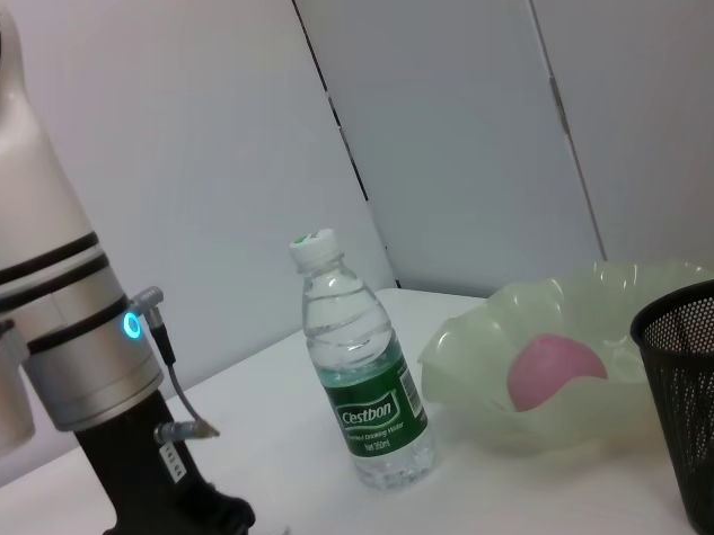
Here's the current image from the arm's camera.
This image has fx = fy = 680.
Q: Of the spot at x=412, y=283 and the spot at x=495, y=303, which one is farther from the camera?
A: the spot at x=412, y=283
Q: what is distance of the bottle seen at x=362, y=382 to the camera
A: roughly 0.442 m
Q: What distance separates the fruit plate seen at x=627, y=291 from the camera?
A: roughly 0.539 m
